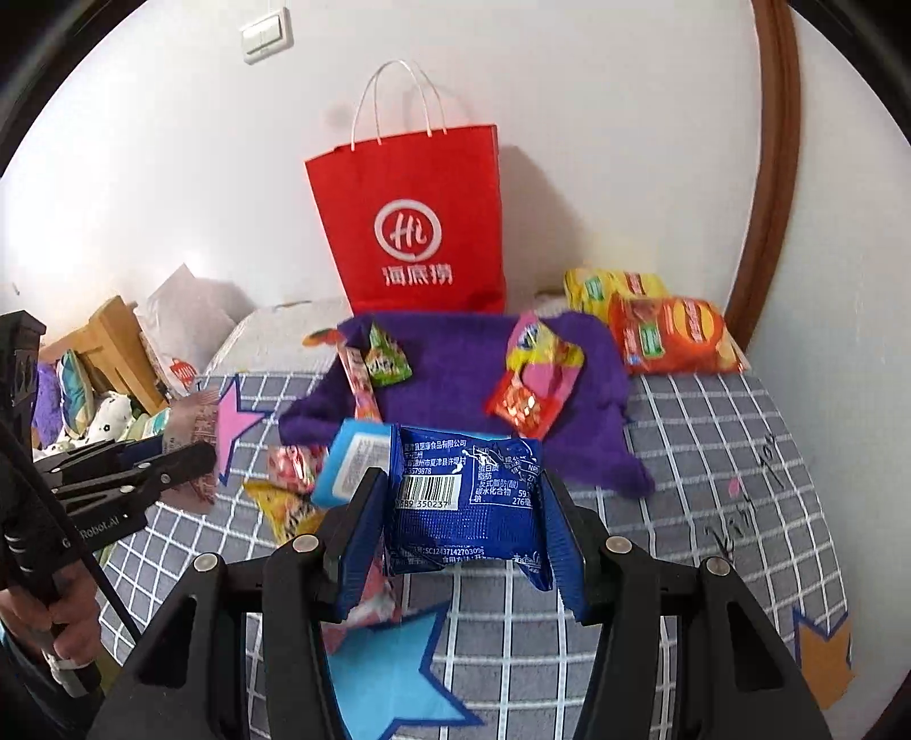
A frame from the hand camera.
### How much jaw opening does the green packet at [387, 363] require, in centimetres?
4.6 cm

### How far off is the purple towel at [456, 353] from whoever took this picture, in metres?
0.455 m

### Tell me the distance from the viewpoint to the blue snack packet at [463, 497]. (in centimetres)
10.2 cm

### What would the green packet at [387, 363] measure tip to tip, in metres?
0.075 m

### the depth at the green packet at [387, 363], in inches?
16.2 in

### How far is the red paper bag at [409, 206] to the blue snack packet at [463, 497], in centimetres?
37.1 cm

